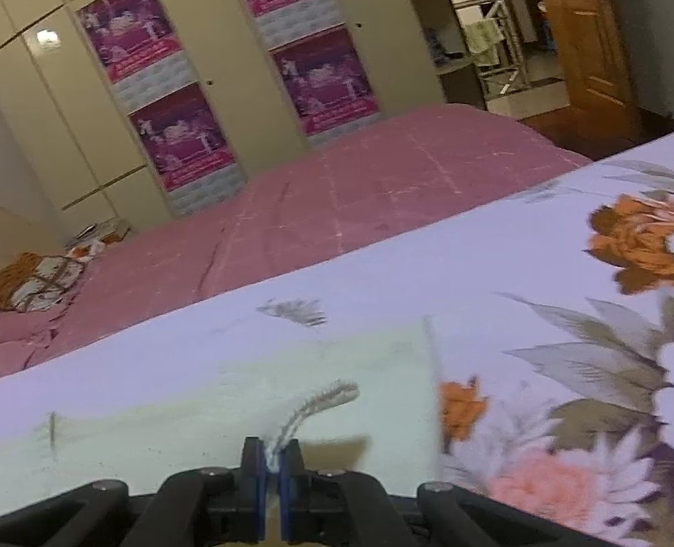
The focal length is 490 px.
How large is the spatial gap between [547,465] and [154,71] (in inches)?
98.41

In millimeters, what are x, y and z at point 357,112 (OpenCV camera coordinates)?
(121, -835, 2471)

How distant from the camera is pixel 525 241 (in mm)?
324

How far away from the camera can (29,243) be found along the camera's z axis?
77.57 inches

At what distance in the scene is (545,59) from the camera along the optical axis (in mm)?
4345

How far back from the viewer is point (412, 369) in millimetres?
251

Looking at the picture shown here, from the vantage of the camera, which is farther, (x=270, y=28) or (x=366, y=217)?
(x=270, y=28)

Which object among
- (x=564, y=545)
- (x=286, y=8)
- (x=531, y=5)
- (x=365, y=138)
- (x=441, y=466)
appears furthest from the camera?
(x=531, y=5)

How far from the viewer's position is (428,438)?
0.685ft

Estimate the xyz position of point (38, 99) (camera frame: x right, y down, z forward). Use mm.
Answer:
(-1501, -962, 2122)

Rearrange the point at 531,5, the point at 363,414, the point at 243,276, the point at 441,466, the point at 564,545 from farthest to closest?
1. the point at 531,5
2. the point at 243,276
3. the point at 363,414
4. the point at 441,466
5. the point at 564,545

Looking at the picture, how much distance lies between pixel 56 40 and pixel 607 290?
2.639 meters

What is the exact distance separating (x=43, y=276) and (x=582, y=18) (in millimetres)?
3276

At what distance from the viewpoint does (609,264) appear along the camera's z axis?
10.68 inches

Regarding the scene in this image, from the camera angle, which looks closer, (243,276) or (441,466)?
(441,466)

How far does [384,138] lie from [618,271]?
1.543 meters

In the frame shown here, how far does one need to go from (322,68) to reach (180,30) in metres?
0.730

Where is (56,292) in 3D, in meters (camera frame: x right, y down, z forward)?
(-1.033, 0.048, 1.627)

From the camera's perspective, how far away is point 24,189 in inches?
83.38

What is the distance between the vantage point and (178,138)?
2364 millimetres

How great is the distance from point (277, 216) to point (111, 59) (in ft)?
5.011

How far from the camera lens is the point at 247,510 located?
8.7 cm

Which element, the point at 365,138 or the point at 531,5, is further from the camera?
the point at 531,5
